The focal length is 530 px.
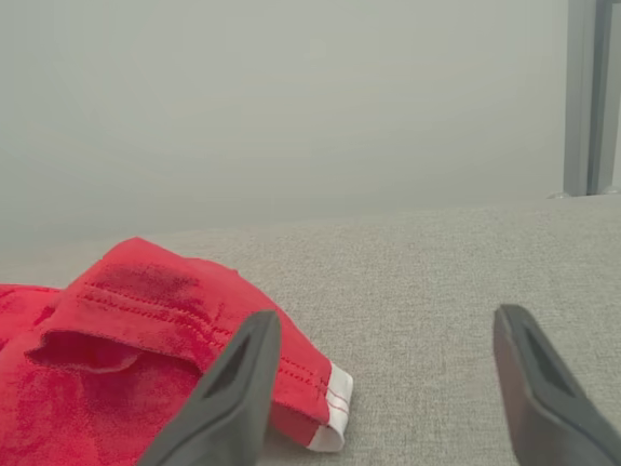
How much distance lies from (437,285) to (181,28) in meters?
0.56

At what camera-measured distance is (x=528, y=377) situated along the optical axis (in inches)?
3.26

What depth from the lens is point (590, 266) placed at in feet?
1.02

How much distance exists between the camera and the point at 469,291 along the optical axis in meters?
0.31

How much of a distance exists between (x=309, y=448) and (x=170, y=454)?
16.3cm

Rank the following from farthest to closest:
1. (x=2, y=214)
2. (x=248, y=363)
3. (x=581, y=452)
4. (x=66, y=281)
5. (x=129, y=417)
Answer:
(x=2, y=214), (x=66, y=281), (x=129, y=417), (x=248, y=363), (x=581, y=452)

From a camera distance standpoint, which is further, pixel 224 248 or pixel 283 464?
pixel 224 248

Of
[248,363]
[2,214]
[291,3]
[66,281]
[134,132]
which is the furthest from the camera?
[2,214]

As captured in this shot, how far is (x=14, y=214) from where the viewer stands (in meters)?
0.92

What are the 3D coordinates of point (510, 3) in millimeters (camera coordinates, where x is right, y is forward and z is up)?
(238, 630, 274)

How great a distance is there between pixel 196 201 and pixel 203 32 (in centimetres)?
24.0

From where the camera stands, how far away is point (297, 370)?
215 millimetres

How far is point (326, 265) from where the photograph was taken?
374mm

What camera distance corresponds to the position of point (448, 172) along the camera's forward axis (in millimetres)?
730

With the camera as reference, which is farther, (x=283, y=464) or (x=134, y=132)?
(x=134, y=132)

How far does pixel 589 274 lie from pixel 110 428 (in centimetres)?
26.7

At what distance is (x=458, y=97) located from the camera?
686 mm

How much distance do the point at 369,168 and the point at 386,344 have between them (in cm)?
49.9

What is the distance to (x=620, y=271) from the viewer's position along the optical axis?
0.30 metres

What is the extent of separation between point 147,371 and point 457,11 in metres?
0.60

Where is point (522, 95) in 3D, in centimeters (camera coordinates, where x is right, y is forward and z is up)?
(27.1, 66.8, 17.7)

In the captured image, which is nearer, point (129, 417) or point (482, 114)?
point (129, 417)

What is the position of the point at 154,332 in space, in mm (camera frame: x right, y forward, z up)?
(-54, 192, -35)
